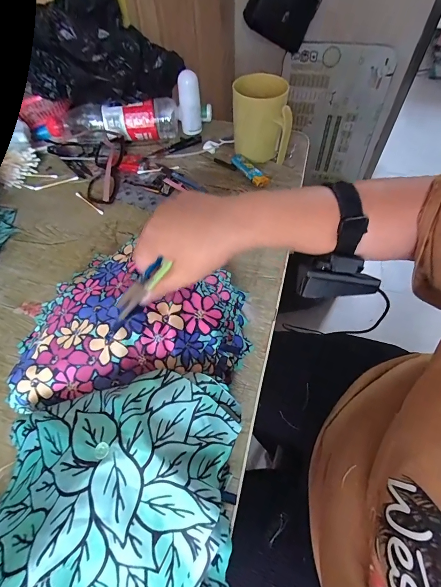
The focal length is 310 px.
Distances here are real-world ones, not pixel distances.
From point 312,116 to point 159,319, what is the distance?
1.299 meters

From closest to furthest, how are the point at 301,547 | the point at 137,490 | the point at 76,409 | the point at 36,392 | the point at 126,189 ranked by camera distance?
the point at 137,490
the point at 76,409
the point at 36,392
the point at 301,547
the point at 126,189

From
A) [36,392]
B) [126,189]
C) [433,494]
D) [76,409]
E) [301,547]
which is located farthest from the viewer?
[126,189]

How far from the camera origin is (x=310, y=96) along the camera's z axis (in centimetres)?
118.5

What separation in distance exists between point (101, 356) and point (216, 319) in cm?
10.7

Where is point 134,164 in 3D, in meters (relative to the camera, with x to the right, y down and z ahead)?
(-0.145, -0.216, 0.514)

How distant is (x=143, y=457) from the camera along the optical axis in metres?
0.201

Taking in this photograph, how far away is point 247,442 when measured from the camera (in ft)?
0.966

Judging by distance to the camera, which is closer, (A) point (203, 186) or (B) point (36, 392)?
(B) point (36, 392)

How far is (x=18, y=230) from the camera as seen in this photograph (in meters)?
0.448

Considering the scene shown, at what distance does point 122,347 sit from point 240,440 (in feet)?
0.467

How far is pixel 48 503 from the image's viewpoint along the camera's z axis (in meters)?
0.196

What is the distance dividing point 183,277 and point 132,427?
0.126m

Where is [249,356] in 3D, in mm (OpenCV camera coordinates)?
(32, 69, 339)

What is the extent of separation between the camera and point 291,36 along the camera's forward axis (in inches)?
40.09

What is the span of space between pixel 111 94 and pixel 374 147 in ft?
4.191

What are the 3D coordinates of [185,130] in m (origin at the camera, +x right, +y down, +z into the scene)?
(-0.065, -0.305, 0.573)

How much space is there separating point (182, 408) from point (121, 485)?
62 millimetres

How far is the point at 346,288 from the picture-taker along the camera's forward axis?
11.31 inches

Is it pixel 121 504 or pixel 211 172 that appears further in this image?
pixel 211 172

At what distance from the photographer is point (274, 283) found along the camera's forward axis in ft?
1.285

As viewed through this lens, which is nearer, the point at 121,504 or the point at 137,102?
the point at 121,504

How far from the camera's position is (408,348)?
482 mm
